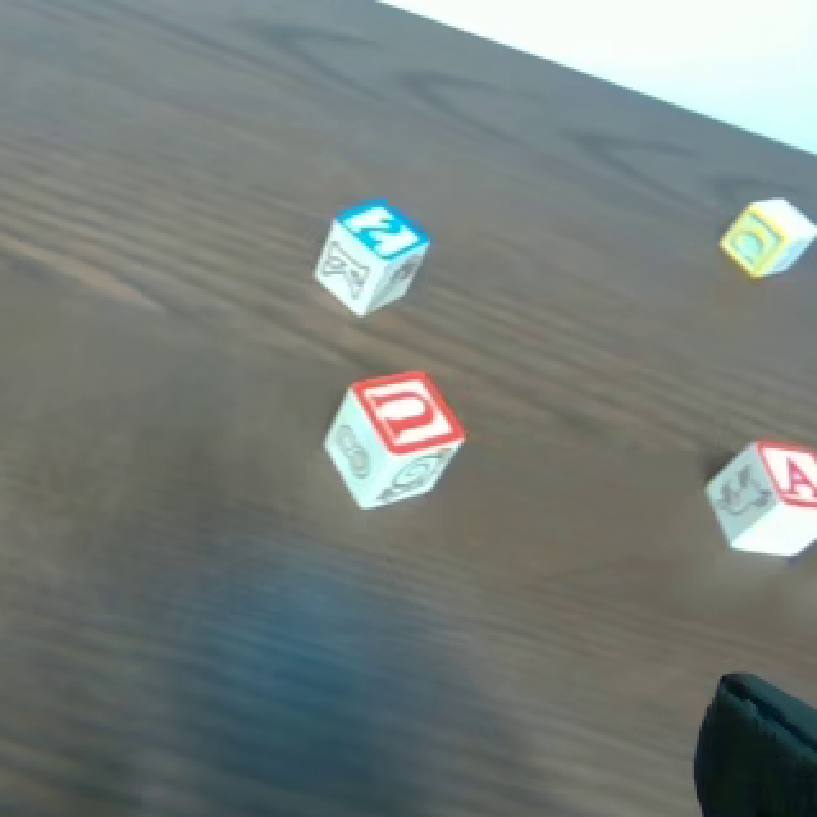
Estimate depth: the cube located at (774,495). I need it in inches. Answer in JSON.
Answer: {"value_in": 11.6}
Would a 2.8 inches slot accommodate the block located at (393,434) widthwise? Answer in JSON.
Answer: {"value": true}
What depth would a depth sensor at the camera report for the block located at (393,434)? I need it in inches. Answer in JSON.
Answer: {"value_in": 10.2}
